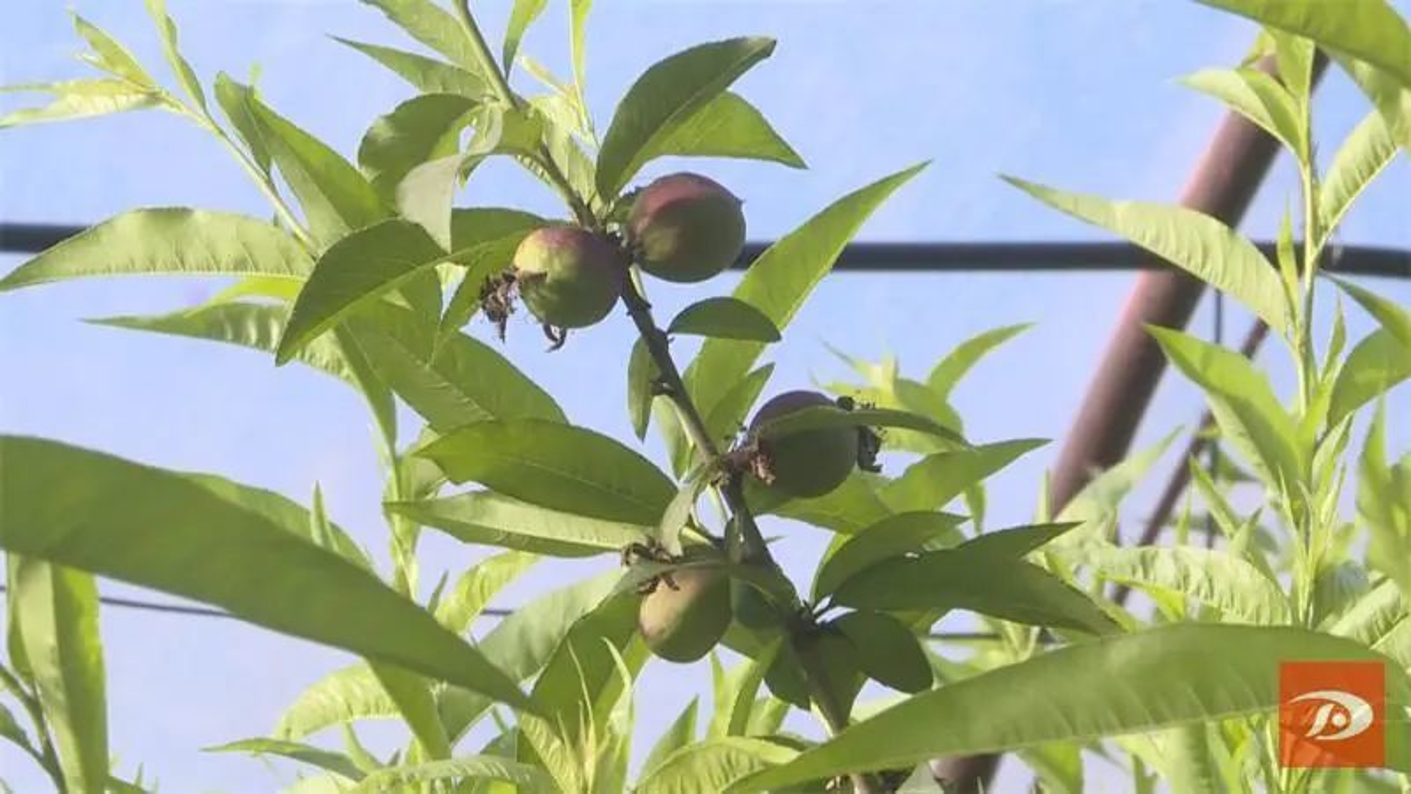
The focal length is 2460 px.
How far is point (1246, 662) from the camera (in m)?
0.503
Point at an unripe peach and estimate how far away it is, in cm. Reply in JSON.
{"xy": [686, 228], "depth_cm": 61.7}
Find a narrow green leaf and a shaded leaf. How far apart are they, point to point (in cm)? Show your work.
Narrow green leaf: at (1182, 244), depth ≈ 77.2 cm
Shaded leaf: at (972, 590), depth ≈ 59.3 cm
Offset across the image ≈ 12.7 cm
Depth offset = 77.2 − 59.3 = 17.9 cm
Straight-line distance = √(offset across the image² + depth offset²) = √(12.7² + 17.9²) = 21.9 cm
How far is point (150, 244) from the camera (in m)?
0.667
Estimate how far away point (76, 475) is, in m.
0.422
